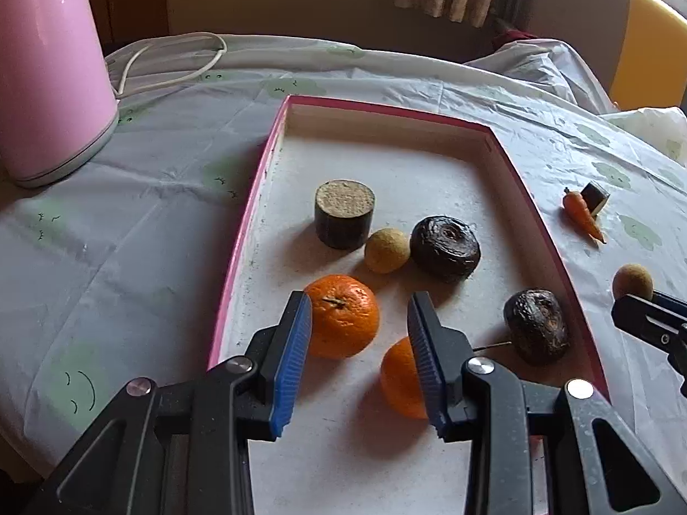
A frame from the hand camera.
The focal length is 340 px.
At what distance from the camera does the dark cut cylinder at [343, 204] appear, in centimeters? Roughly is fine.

I'd say 19 cm.

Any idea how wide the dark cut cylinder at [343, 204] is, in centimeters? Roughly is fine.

It measures about 3 cm.

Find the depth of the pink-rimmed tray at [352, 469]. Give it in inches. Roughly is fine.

I'd estimate 5 in.

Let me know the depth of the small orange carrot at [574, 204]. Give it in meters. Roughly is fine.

Somewhere near 0.26 m.

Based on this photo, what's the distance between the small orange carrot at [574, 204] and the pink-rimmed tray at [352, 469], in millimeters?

I get 271 mm.

